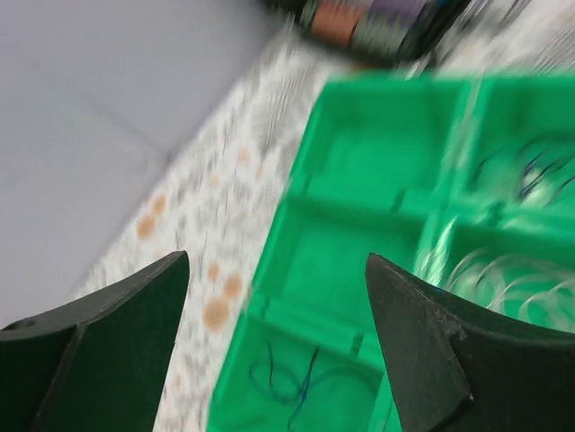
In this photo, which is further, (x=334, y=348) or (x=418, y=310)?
(x=334, y=348)

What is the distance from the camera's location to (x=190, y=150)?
560mm

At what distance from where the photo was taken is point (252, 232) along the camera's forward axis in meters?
0.451

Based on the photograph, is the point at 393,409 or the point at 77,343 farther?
the point at 393,409

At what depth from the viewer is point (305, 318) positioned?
0.297 metres

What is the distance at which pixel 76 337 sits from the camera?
6.9cm

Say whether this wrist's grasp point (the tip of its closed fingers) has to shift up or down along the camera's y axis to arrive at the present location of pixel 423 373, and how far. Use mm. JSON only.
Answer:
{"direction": "down", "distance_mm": 22}

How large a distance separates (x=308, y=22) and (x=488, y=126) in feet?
0.894

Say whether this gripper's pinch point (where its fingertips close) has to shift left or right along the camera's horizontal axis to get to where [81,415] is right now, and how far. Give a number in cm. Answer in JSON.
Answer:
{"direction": "left", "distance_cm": 4.0}

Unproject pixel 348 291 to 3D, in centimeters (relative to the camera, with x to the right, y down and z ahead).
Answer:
(7.0, 7.4, 36.4)

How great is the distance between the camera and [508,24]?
1.239ft

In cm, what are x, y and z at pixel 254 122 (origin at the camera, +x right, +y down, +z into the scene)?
(-3.7, -14.0, 51.3)

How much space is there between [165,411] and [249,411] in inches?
5.28

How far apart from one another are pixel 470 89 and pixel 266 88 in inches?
12.07

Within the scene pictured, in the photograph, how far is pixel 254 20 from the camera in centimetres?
53.2

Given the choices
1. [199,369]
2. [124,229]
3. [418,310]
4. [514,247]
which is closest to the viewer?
[418,310]

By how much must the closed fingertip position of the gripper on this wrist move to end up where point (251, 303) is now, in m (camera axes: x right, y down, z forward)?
(-0.026, 0.060, 0.178)

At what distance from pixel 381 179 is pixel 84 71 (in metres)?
0.383

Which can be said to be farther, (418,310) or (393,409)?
(393,409)

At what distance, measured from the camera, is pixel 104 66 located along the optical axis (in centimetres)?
44.3

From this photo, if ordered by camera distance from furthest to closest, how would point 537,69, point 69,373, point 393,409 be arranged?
point 537,69, point 393,409, point 69,373

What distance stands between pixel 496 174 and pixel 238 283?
30.3 centimetres

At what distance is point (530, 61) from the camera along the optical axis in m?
0.355

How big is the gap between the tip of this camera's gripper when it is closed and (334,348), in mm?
159

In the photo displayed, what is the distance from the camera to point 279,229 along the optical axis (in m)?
0.383

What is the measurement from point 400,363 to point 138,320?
0.079 metres

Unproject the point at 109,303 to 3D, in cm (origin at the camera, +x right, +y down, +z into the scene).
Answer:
(-4.3, 2.1, 8.8)
